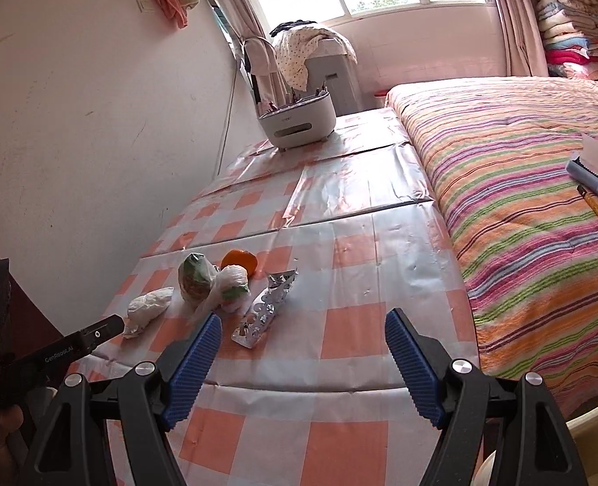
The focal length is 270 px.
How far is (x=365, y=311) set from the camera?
0.235 m

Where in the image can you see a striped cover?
(538,180)

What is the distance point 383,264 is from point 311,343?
0.110m

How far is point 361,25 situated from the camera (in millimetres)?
1806

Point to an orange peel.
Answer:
[239, 260]

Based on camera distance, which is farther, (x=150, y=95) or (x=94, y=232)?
(x=150, y=95)

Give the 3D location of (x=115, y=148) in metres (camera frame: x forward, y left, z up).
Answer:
(0.648, 0.550, 0.283)

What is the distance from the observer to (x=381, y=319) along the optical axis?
0.221m

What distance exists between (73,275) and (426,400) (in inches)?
29.17

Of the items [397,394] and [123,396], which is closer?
[123,396]

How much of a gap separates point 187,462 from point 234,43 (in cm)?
180.1

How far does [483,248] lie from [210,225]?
18.38 inches

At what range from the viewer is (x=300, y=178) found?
54.2cm

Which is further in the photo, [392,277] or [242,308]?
[242,308]

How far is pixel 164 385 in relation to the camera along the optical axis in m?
0.069

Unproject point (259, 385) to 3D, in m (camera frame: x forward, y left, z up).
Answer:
(0.209, 0.034, -0.121)

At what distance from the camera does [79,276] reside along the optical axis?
516mm

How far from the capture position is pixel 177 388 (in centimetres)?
7.1

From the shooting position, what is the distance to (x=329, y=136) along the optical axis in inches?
28.45
